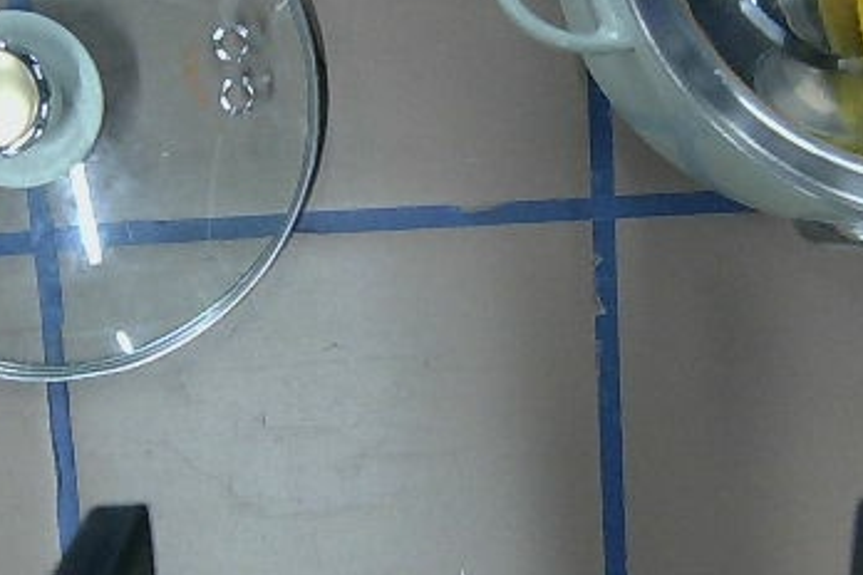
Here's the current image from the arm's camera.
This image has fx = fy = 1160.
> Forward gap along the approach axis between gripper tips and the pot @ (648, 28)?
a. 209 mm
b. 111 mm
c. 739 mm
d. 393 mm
a. 209 mm
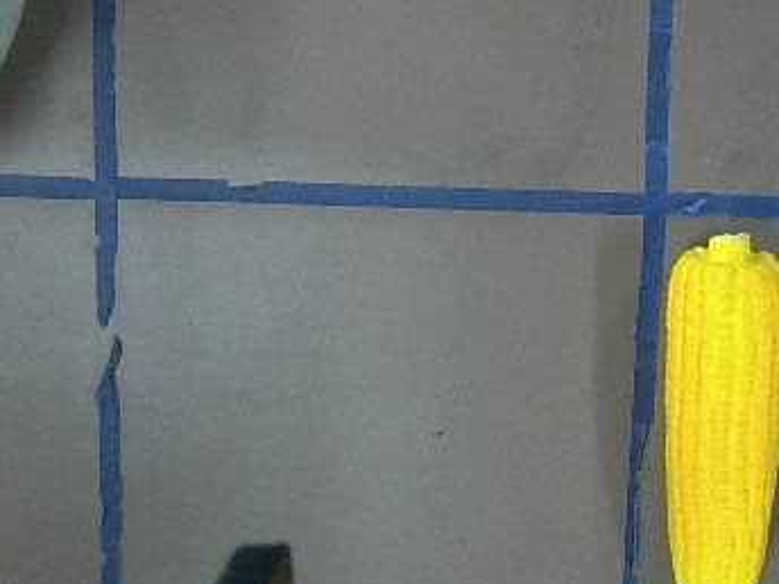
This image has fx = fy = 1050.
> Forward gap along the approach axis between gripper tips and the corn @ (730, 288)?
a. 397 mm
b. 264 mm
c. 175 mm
b. 264 mm
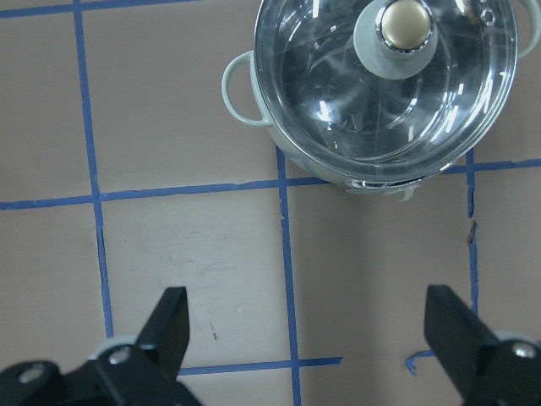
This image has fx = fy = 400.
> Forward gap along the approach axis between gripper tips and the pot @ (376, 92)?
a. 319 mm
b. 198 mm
a. 319 mm
